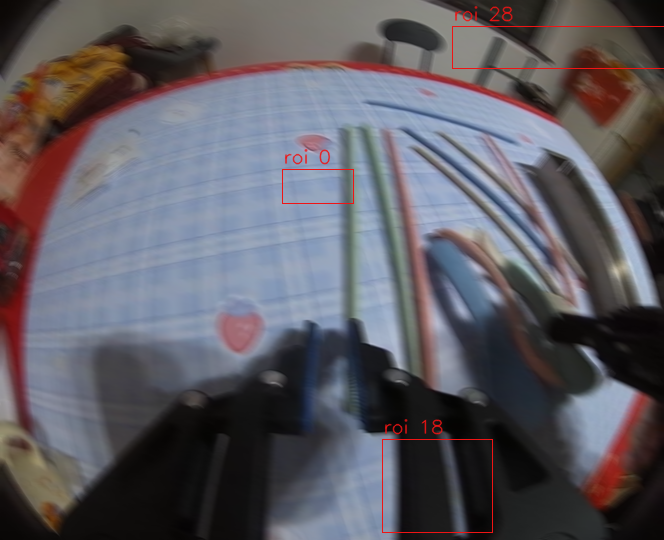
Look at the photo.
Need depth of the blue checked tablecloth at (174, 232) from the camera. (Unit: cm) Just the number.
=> 15.2
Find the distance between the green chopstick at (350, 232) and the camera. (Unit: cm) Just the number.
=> 16.4
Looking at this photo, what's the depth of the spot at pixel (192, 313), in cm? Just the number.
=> 13.1
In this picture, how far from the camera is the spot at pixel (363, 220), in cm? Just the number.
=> 17.1
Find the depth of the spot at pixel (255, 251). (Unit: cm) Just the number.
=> 15.2
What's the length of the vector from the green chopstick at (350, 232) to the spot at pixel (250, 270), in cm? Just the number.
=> 6.8
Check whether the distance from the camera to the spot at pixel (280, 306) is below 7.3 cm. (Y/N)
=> N
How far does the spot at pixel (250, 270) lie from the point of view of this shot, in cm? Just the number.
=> 14.7
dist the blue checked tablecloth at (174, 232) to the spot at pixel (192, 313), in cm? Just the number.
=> 6.2
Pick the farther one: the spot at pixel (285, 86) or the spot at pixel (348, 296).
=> spot at pixel (285, 86)
